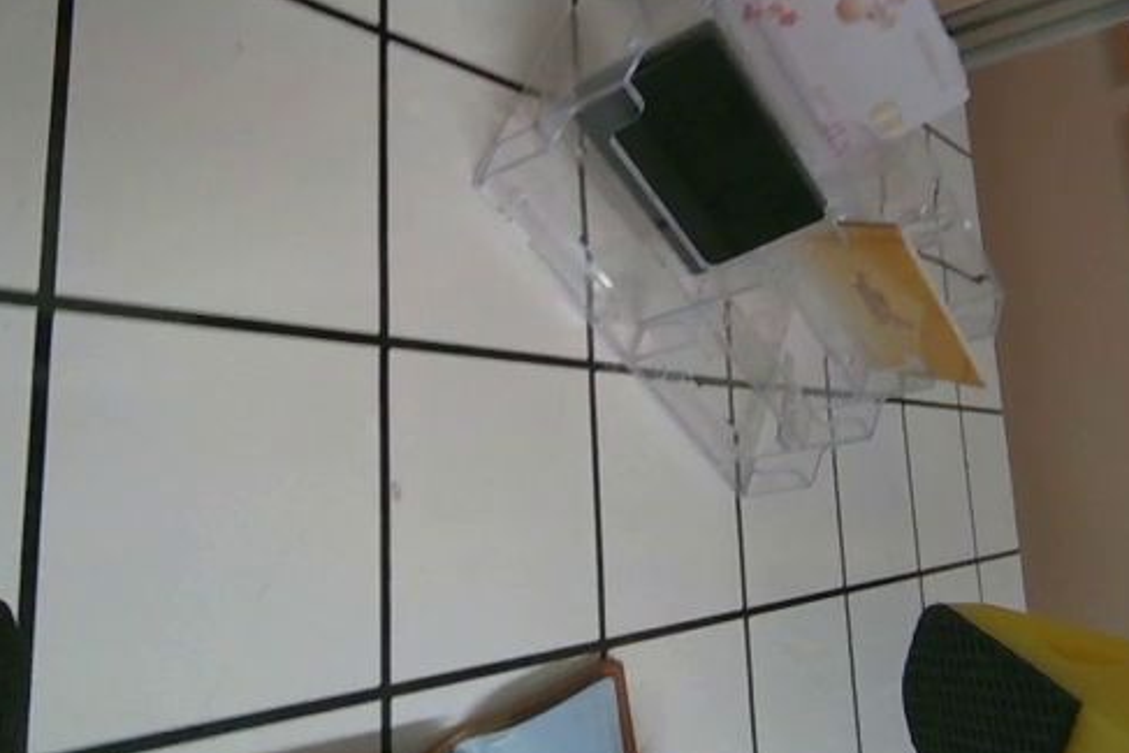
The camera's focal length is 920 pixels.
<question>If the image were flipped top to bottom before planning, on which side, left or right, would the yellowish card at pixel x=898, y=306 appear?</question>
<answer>right</answer>
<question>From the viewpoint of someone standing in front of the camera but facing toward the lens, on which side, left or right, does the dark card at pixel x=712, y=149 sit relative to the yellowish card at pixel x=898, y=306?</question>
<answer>right</answer>
